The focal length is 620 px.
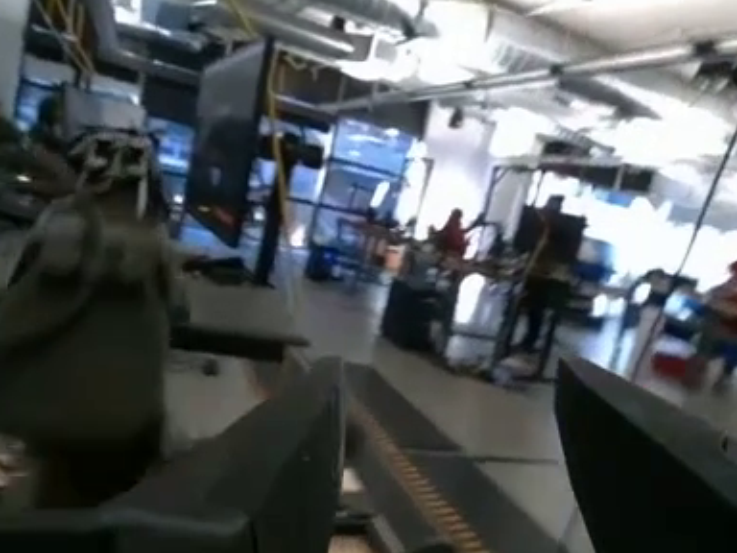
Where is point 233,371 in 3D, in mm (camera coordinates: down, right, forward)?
(571, -806, 3780)

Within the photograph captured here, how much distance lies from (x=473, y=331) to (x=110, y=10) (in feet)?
13.202

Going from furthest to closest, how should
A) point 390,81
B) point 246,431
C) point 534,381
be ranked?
point 390,81
point 534,381
point 246,431

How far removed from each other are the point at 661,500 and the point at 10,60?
20.730 feet

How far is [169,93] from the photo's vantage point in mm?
5396

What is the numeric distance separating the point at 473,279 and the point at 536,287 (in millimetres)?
582

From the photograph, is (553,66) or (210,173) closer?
(210,173)

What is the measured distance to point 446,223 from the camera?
217.84 inches

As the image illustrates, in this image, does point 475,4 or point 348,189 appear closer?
point 475,4

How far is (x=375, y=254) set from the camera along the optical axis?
575.6 cm

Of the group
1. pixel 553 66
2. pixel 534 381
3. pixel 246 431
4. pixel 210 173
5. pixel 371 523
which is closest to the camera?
pixel 246 431

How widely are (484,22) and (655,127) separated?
1.885 meters

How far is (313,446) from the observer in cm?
7.7

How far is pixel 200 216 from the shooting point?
1361 mm

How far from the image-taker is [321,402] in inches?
3.36

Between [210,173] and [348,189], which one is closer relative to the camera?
[210,173]

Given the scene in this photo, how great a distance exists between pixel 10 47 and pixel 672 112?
565.4 centimetres

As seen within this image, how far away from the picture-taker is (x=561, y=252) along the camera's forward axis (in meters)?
4.771

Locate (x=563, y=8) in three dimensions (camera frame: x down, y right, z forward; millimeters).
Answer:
(-1996, 1457, 4533)

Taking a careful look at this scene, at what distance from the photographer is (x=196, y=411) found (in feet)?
10.399

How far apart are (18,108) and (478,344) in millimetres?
4333

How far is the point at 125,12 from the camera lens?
17.400 feet

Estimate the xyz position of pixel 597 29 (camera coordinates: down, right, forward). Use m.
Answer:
(-1.900, 1.771, 4.671)
